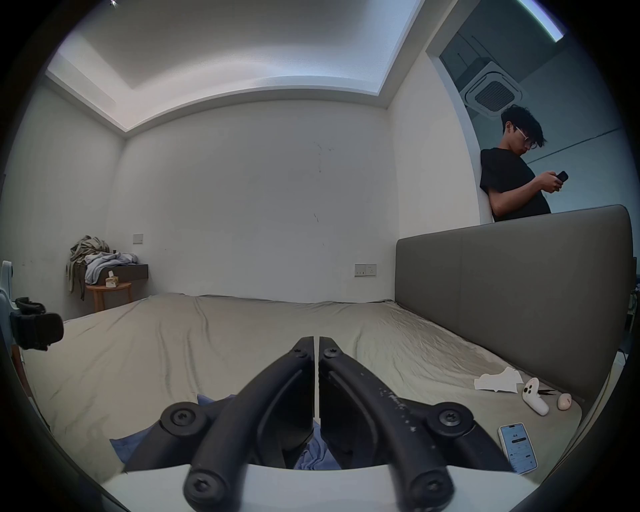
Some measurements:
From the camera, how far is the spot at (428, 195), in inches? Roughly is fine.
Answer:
41 in.
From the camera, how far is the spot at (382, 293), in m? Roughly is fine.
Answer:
1.47 m.
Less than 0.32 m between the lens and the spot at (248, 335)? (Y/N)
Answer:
N.
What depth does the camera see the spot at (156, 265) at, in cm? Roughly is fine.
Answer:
134 cm.
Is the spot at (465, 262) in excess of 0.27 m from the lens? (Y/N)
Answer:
Y.
